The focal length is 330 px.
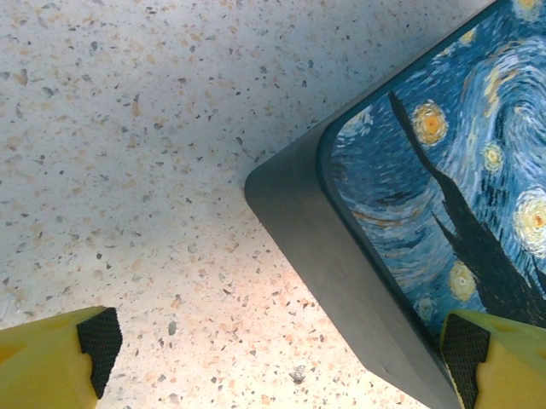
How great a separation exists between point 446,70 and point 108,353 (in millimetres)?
127

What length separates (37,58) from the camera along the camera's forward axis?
126mm

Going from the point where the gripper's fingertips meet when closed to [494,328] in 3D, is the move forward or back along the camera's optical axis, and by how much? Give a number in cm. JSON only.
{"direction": "back", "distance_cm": 1.7}

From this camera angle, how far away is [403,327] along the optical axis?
9.5cm

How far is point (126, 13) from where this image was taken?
13.9cm

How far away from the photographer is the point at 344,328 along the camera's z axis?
15.0cm

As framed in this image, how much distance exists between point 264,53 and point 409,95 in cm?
9.0

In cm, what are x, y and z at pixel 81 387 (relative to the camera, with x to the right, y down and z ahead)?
(-4.6, 4.4, 7.8)

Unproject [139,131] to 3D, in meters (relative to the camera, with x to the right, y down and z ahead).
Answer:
(-0.056, -0.030, 0.138)

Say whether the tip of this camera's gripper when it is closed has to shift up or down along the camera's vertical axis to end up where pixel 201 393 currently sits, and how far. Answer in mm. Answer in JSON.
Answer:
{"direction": "down", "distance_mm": 46}

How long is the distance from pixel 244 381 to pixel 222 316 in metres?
0.031

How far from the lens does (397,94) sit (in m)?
0.093

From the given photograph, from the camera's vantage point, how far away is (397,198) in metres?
0.091

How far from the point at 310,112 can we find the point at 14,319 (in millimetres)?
151

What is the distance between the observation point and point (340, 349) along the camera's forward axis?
165mm

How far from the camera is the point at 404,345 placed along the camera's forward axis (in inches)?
4.01

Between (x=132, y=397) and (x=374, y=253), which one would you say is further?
(x=132, y=397)

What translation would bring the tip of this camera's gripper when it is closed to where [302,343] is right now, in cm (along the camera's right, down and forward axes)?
(1.3, 3.2, 6.5)

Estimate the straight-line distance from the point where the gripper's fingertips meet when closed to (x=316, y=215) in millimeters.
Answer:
33

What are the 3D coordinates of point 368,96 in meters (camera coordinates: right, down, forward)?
(0.026, -0.029, 0.090)

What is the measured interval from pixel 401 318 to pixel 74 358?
8.3 cm

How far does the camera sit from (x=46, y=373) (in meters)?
0.067

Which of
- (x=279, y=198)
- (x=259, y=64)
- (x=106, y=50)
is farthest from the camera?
(x=259, y=64)

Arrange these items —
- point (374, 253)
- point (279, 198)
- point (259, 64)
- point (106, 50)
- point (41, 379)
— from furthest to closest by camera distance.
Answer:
point (259, 64) > point (106, 50) > point (279, 198) > point (374, 253) > point (41, 379)

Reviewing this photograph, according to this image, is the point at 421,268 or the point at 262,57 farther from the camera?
the point at 262,57

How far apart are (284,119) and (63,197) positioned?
10.1 cm

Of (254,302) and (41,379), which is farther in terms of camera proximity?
(254,302)
